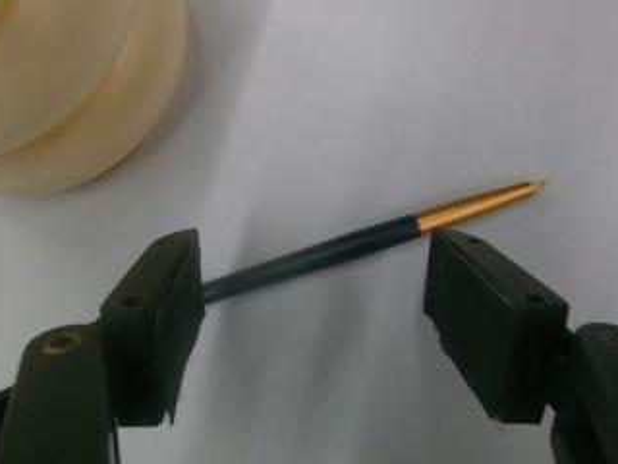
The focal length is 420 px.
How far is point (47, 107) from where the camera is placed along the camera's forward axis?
9.1cm

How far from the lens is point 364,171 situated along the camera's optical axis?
0.134 m

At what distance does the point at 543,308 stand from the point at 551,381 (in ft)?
0.044

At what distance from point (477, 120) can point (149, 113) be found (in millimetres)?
102

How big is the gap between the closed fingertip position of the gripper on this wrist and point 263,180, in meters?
0.034

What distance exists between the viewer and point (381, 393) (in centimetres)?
12.7

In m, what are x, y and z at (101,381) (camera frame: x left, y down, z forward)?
(0.028, 0.021, 0.055)

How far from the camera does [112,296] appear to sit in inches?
2.71

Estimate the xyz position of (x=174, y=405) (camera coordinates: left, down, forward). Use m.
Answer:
(0.025, 0.032, 0.076)

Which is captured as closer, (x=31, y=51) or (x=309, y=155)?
(x=31, y=51)

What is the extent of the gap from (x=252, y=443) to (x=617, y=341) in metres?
0.098

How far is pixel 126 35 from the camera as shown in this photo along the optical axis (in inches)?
4.09

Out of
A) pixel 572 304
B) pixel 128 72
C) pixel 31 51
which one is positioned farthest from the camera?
pixel 572 304

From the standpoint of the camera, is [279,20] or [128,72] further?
[279,20]

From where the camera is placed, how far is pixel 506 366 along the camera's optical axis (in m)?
0.073

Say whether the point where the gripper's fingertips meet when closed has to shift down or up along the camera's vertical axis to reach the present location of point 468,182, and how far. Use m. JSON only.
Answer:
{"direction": "up", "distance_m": 0.023}

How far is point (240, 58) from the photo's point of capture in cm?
13.8

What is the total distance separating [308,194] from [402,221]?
30 mm

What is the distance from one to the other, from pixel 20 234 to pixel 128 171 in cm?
4.2

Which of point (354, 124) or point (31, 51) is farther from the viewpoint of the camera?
point (354, 124)

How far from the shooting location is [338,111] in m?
0.136

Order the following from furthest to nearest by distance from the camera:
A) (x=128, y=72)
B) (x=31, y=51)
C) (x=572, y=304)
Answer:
(x=572, y=304), (x=128, y=72), (x=31, y=51)

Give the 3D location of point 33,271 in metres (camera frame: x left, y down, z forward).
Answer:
(0.090, 0.013, 0.130)

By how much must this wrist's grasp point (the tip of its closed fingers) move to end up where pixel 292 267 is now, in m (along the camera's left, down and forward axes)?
(0.005, 0.003, 0.014)

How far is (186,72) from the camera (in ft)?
0.450

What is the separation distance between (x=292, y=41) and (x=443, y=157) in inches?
2.44

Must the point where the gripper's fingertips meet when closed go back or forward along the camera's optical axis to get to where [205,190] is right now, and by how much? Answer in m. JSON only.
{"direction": "forward", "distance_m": 0.019}
